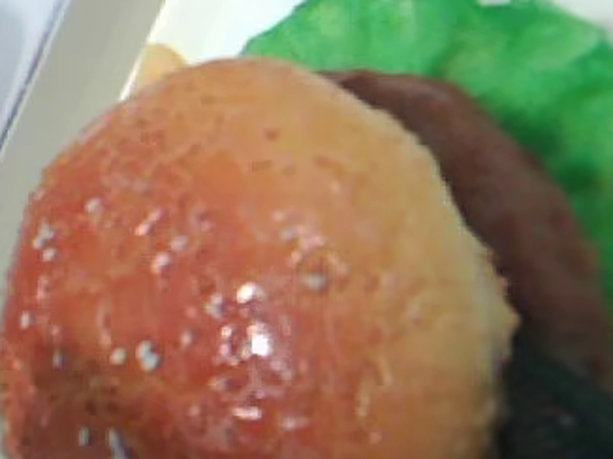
[request] Tell me whether the meat patty seen at (506, 198) is left or right of the end effector. Return JSON.
[reply] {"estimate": "right"}
[request] What's the forward offset of the meat patty seen at (506, 198) from the fingertips along the tool axis in cm? Return JSON.
[reply] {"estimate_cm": 1.8}
